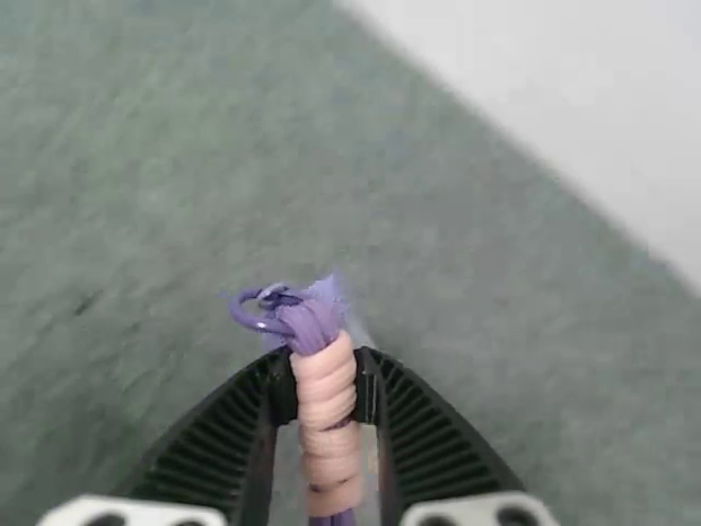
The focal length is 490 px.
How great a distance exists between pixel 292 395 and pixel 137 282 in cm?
18.8

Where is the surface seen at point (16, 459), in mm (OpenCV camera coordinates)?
(-151, 86, 215)

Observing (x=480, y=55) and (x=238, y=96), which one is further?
(x=480, y=55)

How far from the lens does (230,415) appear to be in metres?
0.10

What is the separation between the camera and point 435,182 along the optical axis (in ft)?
1.18

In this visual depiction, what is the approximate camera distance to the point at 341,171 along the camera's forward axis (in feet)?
1.11

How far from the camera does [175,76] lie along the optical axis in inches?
13.22

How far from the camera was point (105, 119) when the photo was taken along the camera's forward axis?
30.4 centimetres

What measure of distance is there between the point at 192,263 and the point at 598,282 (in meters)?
0.28

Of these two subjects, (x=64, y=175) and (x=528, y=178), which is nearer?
(x=64, y=175)

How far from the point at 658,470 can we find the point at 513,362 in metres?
0.11

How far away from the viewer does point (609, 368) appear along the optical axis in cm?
32.7

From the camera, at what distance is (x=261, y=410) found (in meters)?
0.10

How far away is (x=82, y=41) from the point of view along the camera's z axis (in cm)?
32.8

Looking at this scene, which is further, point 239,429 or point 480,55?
point 480,55

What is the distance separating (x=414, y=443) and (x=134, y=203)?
0.25m

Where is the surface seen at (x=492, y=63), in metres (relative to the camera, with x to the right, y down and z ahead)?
(0.100, -0.153, 0.379)
